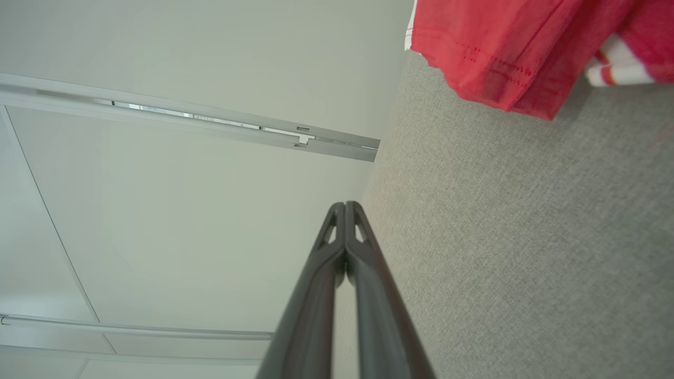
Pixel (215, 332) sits 120.7 cm from the camera.
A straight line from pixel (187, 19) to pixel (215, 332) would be 126.1 cm long.
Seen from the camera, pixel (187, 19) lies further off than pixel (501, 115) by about 38.8 cm.
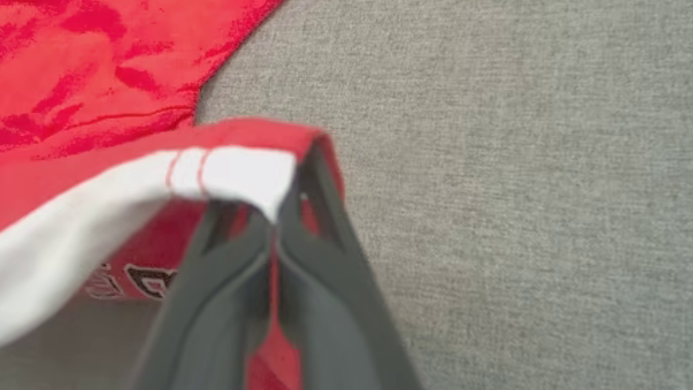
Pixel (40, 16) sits 29.4 cm from the camera.
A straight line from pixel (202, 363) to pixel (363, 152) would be 16.1 cm long.
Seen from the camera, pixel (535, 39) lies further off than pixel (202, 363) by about 15.5 cm.
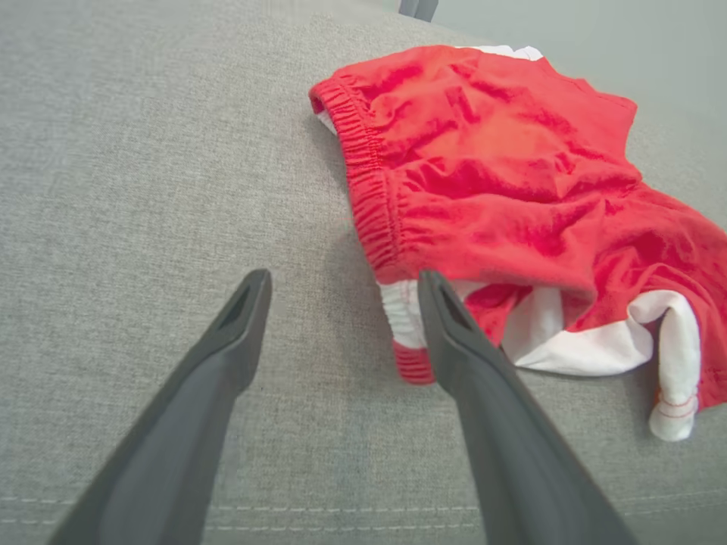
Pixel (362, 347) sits 16.0 cm from the camera.
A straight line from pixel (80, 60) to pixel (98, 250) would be 13.7 cm long.
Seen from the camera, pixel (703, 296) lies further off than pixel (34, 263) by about 6.2 cm.
